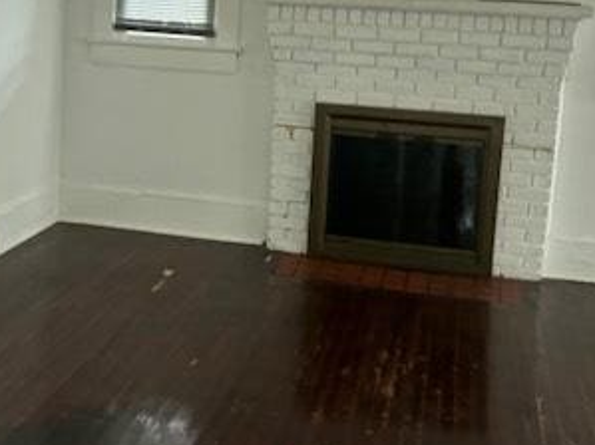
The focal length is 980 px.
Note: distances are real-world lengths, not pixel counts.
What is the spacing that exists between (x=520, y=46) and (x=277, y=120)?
1289 mm

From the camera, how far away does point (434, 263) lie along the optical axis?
5.09m

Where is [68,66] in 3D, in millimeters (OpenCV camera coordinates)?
(-1292, -879, 5382)

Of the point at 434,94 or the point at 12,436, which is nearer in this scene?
the point at 12,436

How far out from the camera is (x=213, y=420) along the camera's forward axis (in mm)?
3249

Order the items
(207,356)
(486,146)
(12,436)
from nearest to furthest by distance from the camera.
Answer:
1. (12,436)
2. (207,356)
3. (486,146)

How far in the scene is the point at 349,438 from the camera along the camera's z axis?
3.21 metres

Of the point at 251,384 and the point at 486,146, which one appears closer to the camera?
the point at 251,384

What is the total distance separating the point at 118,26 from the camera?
5.28 meters

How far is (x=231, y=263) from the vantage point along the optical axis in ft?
16.4

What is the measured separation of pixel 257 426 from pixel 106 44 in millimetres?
2791

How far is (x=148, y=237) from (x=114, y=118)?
70 cm

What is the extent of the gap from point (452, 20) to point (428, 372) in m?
1.91

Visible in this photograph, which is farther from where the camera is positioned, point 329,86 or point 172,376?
point 329,86

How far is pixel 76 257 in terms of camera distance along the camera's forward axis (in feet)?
16.0

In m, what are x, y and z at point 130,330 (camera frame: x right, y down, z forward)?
(-0.68, 0.44, 3.97)

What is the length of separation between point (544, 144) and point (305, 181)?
4.01ft

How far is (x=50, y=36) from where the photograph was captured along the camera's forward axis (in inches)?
204

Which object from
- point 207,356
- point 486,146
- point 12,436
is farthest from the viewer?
point 486,146

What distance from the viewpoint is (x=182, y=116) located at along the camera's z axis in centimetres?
532

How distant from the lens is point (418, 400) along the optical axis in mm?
3538

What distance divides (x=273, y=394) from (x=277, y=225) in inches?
73.3

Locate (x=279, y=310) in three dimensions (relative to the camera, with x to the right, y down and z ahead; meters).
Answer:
(-0.08, 0.38, 4.36)
